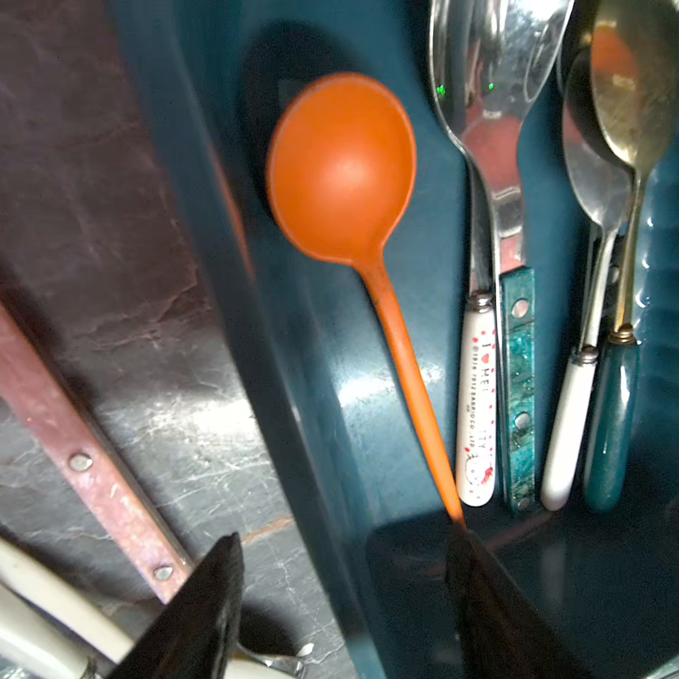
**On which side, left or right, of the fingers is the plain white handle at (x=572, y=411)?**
That's right.

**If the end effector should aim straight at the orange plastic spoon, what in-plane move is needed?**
Adjust 0.001m left and 0.084m up.

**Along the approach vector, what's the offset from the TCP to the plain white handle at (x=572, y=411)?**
The plain white handle at (x=572, y=411): 0.061m.

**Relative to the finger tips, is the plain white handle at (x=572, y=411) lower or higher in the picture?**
In the picture, the plain white handle at (x=572, y=411) appears higher than the finger tips.

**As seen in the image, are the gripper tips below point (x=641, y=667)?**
No.

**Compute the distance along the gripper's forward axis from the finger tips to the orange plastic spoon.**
0.040m more.

